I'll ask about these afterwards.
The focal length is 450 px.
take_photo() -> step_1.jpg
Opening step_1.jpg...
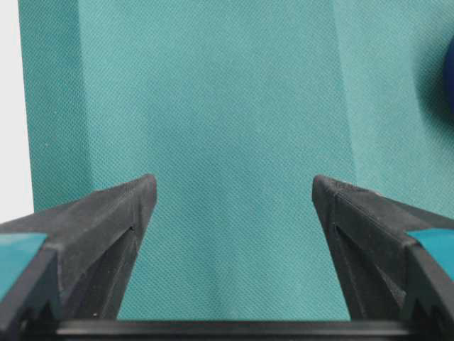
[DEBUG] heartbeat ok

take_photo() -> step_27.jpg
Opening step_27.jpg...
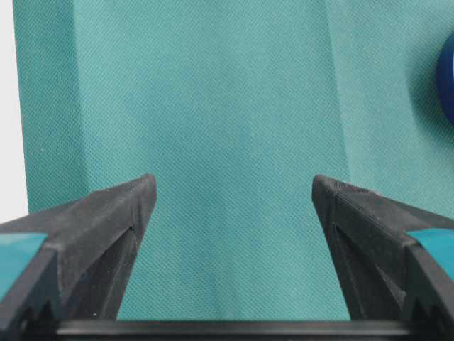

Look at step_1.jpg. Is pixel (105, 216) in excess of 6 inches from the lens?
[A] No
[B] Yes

A

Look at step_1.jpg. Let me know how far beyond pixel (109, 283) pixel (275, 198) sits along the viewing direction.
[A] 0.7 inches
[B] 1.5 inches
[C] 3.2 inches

C

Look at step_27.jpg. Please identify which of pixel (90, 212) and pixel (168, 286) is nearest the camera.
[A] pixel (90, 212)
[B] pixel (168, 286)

A

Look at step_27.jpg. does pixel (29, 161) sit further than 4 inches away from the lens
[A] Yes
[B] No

A

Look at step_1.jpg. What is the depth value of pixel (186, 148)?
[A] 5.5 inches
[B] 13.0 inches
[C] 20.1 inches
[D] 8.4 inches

D

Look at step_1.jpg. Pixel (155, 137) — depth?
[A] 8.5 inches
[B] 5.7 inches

A

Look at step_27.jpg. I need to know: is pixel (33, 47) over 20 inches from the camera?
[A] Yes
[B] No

B

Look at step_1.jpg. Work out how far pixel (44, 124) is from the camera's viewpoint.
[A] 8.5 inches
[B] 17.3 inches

A

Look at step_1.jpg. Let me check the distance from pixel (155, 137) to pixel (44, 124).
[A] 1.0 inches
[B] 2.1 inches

B

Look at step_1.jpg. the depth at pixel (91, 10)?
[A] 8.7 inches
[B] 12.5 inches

A

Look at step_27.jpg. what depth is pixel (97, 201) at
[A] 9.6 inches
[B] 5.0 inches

B

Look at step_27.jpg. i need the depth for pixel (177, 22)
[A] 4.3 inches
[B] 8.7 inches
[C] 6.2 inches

B

